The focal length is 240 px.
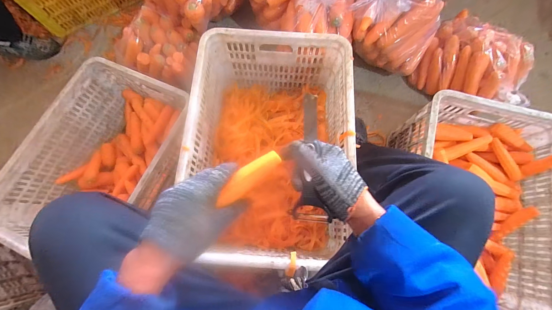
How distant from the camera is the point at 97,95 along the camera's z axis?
77.2cm

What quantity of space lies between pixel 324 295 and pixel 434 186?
0.274 m

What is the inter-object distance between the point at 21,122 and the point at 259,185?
41.66 inches

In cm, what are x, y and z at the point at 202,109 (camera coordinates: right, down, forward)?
(-20.4, -12.6, 67.0)

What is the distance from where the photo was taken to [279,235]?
0.700 m

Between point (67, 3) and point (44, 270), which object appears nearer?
point (44, 270)

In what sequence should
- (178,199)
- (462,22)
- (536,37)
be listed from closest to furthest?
(178,199) → (462,22) → (536,37)

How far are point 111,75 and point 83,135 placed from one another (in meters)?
0.211

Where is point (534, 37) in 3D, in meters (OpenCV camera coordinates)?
(1.281, -0.581, 1.195)

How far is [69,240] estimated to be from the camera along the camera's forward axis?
14.43 inches

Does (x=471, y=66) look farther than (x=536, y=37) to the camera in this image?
No

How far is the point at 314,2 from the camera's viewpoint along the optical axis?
30.53 inches

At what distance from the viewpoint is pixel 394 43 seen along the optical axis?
0.777 metres

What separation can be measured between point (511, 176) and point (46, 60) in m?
1.723

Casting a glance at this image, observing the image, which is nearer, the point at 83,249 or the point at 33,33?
the point at 83,249

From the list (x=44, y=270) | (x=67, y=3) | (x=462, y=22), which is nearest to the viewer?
(x=44, y=270)

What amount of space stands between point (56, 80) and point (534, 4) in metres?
2.298

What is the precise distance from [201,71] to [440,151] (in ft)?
2.287

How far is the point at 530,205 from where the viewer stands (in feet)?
2.151

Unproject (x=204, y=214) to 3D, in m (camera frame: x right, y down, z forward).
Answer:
(-0.091, 0.075, 0.306)

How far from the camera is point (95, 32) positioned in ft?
3.570

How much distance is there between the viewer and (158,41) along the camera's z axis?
0.819m

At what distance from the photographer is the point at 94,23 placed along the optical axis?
110.1cm
